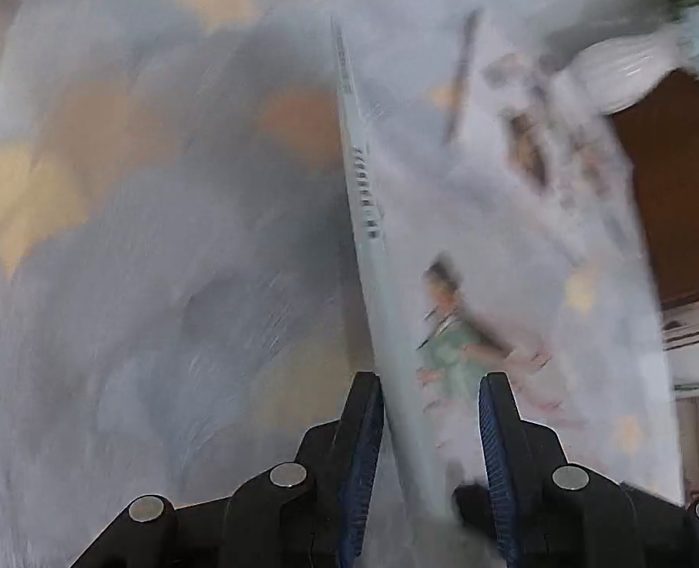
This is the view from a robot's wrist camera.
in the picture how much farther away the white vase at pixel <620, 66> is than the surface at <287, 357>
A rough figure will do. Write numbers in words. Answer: twenty-six centimetres
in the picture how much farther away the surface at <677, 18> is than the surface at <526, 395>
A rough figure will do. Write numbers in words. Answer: nine centimetres
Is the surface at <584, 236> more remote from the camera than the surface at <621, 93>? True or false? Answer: false
